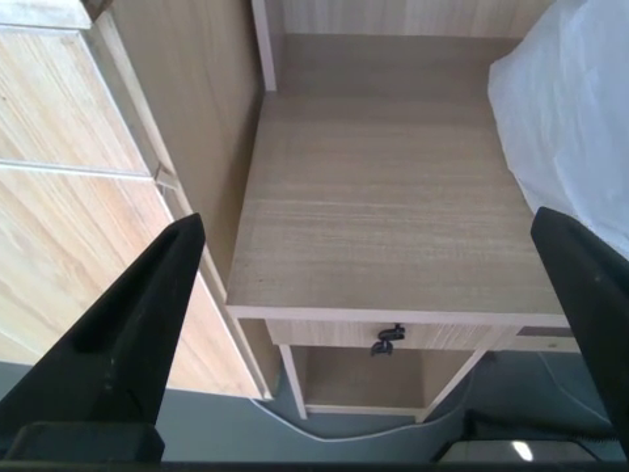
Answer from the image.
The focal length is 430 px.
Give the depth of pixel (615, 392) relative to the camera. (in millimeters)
91
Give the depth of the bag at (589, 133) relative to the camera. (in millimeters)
398
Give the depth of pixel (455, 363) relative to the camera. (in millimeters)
699
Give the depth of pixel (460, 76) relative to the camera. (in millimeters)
624
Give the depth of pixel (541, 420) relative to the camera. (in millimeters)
1012
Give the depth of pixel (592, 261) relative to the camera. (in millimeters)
102
